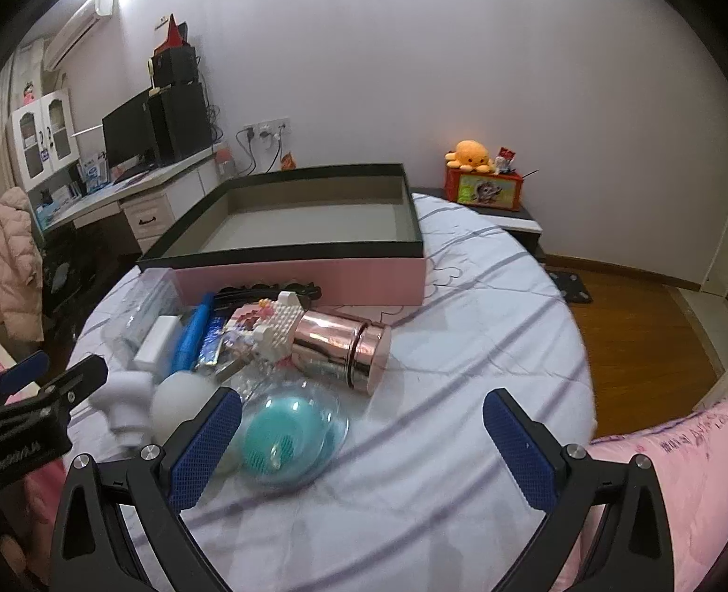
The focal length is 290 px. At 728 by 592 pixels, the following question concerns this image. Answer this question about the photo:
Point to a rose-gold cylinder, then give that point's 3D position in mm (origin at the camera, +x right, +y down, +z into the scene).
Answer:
[343,347], at (-12, 30, 166)

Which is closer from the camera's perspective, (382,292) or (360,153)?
(382,292)

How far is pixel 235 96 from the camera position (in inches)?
42.87

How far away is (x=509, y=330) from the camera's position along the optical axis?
213 millimetres

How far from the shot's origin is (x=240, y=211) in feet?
1.389

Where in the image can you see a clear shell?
(279,441)

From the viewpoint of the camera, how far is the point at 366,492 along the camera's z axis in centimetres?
13.0

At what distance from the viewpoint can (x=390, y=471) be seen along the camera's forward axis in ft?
0.456

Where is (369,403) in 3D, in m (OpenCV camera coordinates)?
(0.004, 0.068, 0.175)

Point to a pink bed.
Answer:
(671, 457)

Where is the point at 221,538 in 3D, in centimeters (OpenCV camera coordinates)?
(-7.9, 13.3, 10.3)

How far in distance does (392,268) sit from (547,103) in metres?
1.448

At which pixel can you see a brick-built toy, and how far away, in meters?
(272,326), 0.174 meters

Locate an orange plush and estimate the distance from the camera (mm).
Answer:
[474, 154], 1021 mm

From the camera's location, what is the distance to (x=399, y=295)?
0.783 ft

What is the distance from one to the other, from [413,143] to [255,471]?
138.8cm

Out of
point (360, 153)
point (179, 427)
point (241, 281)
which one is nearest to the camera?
point (179, 427)

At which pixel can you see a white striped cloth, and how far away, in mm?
[483, 363], 191 mm

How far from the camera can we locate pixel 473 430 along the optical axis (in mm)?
153

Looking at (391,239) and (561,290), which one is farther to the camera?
(561,290)

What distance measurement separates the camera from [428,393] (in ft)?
0.582

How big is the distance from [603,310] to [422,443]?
5.434 feet

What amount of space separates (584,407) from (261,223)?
420mm
